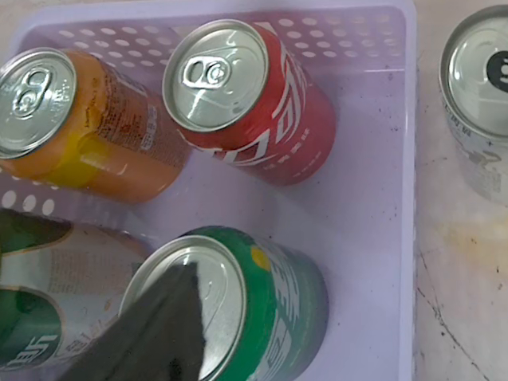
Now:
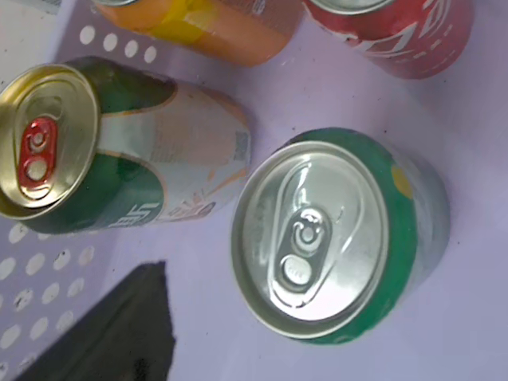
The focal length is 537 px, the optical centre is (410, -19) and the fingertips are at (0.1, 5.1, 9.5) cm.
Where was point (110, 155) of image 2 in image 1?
[9, 289]
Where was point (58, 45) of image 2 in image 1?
out of view
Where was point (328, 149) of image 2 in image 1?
[196, 241]
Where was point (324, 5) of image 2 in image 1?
[191, 127]
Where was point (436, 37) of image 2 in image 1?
[295, 141]
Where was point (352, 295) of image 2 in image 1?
[216, 360]
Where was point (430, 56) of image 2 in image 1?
[295, 160]
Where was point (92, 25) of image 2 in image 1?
out of view
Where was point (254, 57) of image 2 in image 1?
[147, 192]
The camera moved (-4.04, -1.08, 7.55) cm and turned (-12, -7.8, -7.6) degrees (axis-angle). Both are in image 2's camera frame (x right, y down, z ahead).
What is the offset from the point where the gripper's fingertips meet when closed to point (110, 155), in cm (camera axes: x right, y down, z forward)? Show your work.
Same point in image 1: (9, 289)
Lens distortion: small, but non-square pixels can throw off triangulation
Depth by eye ≈ 20.6 cm
Right of the camera ≈ -11.5 cm
Down from the camera ≈ 6.2 cm
Offset = (right, down, depth) - fingertips = (-11.5, 6.2, 20.6) - (0.1, 5.1, 9.5) = (-11.6, 1.1, 11.1) cm
Between the fingers? no
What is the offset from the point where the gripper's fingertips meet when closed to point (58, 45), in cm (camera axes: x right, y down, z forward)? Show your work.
Same point in image 1: out of view, so can't triangulate
Depth by eye ≈ 26.0 cm
Right of the camera ≈ -17.1 cm
Down from the camera ≈ 2.9 cm
Offset = (right, down, depth) - fingertips = (-17.1, 2.9, 26.0) - (0.1, 5.1, 9.5) = (-17.2, -2.2, 16.5) cm
Between the fingers? no
